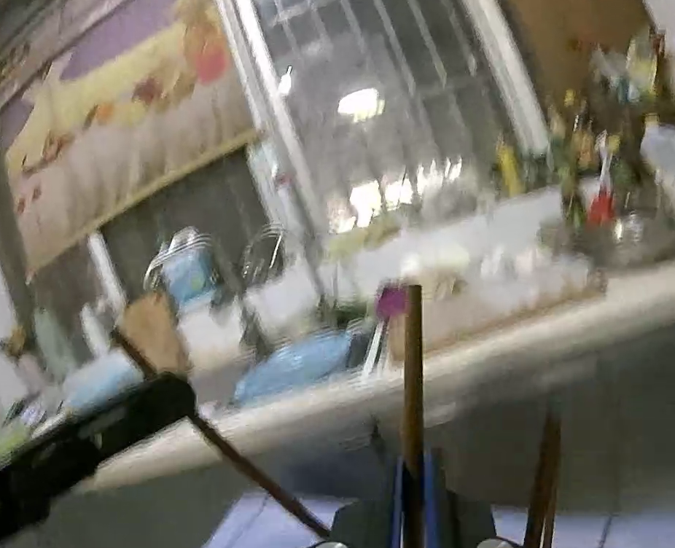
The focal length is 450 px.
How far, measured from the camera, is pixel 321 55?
1331mm

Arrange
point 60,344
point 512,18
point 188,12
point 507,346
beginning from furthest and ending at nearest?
1. point 60,344
2. point 188,12
3. point 512,18
4. point 507,346

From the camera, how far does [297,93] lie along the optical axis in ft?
4.416

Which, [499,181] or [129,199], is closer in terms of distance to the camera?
[499,181]

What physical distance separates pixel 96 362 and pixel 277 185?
893 millimetres

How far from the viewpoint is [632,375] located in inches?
22.99

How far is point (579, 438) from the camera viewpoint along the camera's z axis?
2.003 ft

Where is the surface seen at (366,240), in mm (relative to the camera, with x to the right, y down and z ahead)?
(74, -89, 1188)

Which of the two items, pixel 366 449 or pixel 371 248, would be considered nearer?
pixel 366 449

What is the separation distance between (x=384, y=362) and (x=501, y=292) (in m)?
0.241

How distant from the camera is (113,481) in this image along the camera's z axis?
2.594 feet

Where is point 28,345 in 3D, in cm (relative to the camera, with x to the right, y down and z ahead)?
(-125.6, 21.0, 148.5)

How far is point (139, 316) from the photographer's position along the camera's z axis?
1.318 metres

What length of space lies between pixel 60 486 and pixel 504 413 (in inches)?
25.22

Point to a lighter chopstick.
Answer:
(413,369)

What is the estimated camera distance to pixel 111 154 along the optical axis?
1315 millimetres

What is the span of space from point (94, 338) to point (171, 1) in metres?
1.165

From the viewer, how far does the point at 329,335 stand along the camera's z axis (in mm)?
1023
